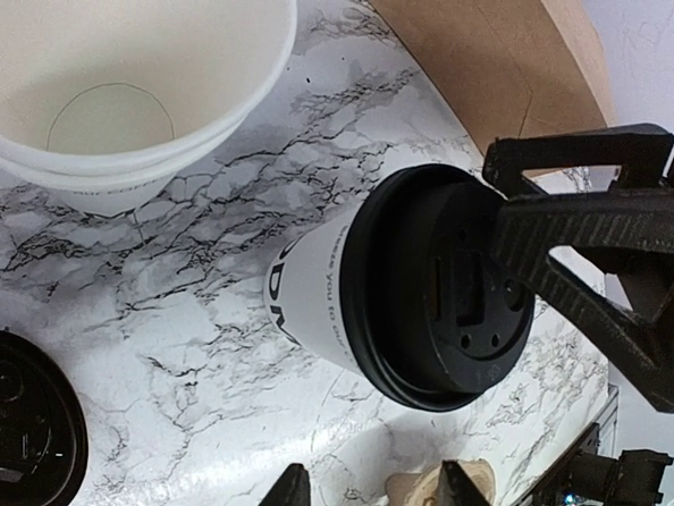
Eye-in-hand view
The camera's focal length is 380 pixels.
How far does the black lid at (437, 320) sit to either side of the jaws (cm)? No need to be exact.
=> I'd say 2 cm right.
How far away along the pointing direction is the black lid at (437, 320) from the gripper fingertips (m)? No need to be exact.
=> Something like 0.03 m.
